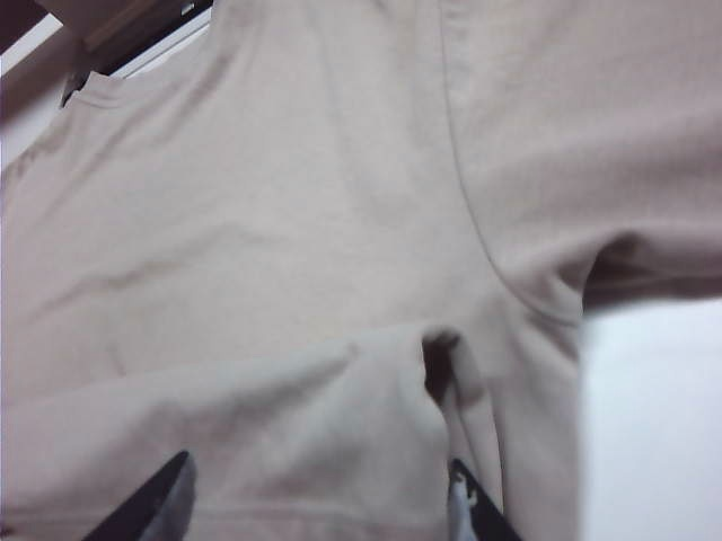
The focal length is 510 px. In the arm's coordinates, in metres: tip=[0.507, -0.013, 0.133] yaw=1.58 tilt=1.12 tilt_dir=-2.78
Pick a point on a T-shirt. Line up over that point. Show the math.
T-shirt: pixel (282, 224)
Spot straight below the gripper: (428, 482)
Error right in the image ~ -0.101 m
Error up in the image ~ 0.123 m
Image right, in the arm's axes = (cos(yaw), sin(yaw)) = (cos(1.58), sin(1.58)) = (-0.009, 1.000)
Image up, in the arm's axes = (-sin(yaw), cos(yaw)) = (-1.000, -0.009)
Move = error right * image right + error up * image up = -0.101 * (-0.009, 1.000) + 0.123 * (-1.000, -0.009) = (-0.122, -0.102) m
Target = tip + move = (0.507, -0.013) + (-0.122, -0.102) = (0.385, -0.115) m
Distance to move = sqrt((-0.122)**2 + (-0.102)**2) = 0.159 m
Lined up before the move (within 0.02 m)? 0.159 >= 0.02, so no
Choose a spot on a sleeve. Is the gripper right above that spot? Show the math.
Sleeve: pixel (609, 169)
Spot straight below the gripper: (428, 482)
Error right in the image ~ 0.048 m
Error up in the image ~ 0.101 m
Image right, in the arm's axes = (cos(yaw), sin(yaw)) = (cos(1.58), sin(1.58)) = (-0.009, 1.000)
Image up, in the arm's axes = (-sin(yaw), cos(yaw)) = (-1.000, -0.009)
Move = error right * image right + error up * image up = 0.048 * (-0.009, 1.000) + 0.101 * (-1.000, -0.009) = (-0.101, 0.047) m
Target = tip + move = (0.507, -0.013) + (-0.101, 0.047) = (0.406, 0.034) m
Distance to move = sqrt((-0.101)**2 + 0.047**2) = 0.111 m
Lined up (within 0.02 m)? 0.111 >= 0.02, so no
